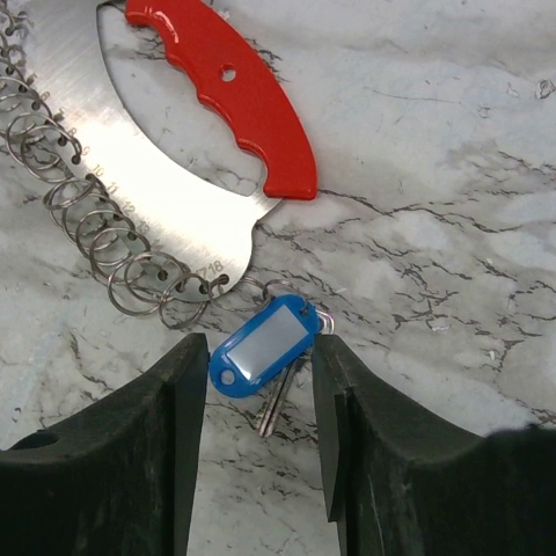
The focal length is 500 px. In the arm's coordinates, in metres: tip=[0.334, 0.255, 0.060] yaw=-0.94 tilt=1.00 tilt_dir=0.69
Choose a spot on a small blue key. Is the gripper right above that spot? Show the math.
Small blue key: pixel (271, 341)
Where the gripper would land: (273, 342)
Offset right in the image ≈ -0.001 m
Offset up in the image ≈ 0.001 m
Image right, in the arm's axes = (cos(yaw), sin(yaw)) = (cos(-0.94), sin(-0.94)) = (0.590, -0.808)
Image up, in the arm's axes = (-sin(yaw), cos(yaw)) = (0.808, 0.590)
Move = offset right × image right + offset up × image up = -0.001 × (0.590, -0.808) + 0.001 × (0.808, 0.590) = (0.000, 0.001) m
Goal = tip + move = (0.334, 0.255) + (0.000, 0.001) = (0.334, 0.256) m
Length of the move = √(0.000² + 0.001²) = 0.001 m
Lined up (within 0.02 m)? 0.001 < 0.02, so yes
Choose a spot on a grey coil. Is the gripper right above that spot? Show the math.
Grey coil: pixel (145, 277)
Where the gripper would land: (273, 342)
Offset right in the image ≈ -0.052 m
Offset up in the image ≈ 0.026 m
Image right, in the arm's axes = (cos(yaw), sin(yaw)) = (cos(-0.94), sin(-0.94)) = (0.590, -0.808)
Image up, in the arm's axes = (-sin(yaw), cos(yaw)) = (0.808, 0.590)
Move = offset right × image right + offset up × image up = -0.052 × (0.590, -0.808) + 0.026 × (0.808, 0.590) = (-0.010, 0.057) m
Goal = tip + move = (0.334, 0.255) + (-0.010, 0.057) = (0.324, 0.312) m
Length of the move = √((-0.010)² + 0.057²) = 0.058 m
Lined up (within 0.02 m)? 0.058 ≥ 0.02, so no
